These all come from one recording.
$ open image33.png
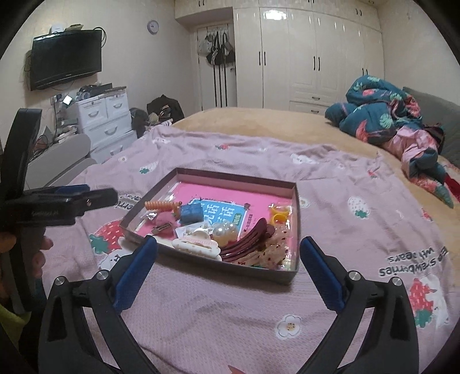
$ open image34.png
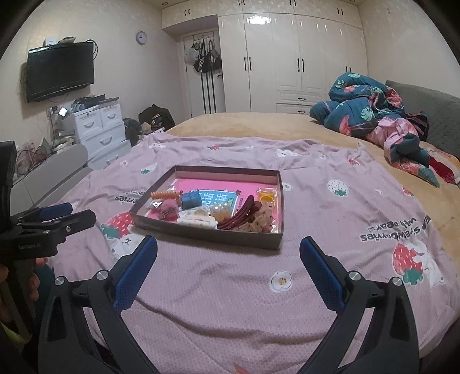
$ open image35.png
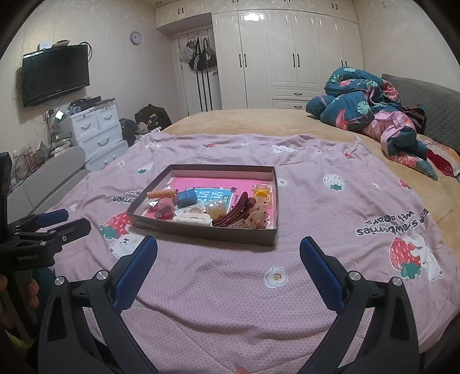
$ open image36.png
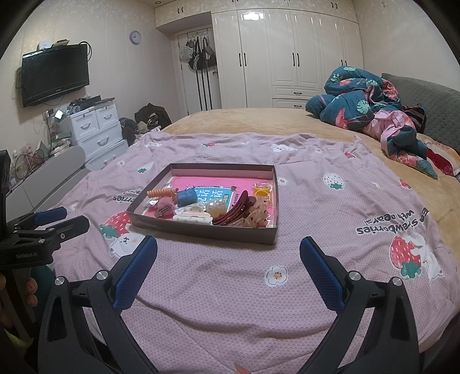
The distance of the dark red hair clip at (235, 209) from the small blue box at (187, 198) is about 11.8 cm.
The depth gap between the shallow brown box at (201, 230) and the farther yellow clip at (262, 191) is 9.2 cm.
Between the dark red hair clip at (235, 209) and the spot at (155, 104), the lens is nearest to the dark red hair clip at (235, 209).
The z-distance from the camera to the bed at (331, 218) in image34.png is 31.7 cm.
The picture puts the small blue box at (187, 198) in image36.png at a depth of 38.1 cm.
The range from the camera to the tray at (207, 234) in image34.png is 29.2 cm.
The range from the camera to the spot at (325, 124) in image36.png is 101.5 cm.
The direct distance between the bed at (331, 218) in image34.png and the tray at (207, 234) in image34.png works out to 24.9 cm.
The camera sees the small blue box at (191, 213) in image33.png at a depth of 31.8 cm.
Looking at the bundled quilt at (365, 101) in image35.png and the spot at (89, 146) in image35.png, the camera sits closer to the bundled quilt at (365, 101) in image35.png.
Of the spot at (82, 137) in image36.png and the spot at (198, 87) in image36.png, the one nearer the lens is the spot at (82, 137) in image36.png.
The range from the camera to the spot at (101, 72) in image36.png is 129.3 cm.
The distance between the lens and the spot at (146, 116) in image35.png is 206.1 cm.
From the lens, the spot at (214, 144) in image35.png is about 71.2 cm away.
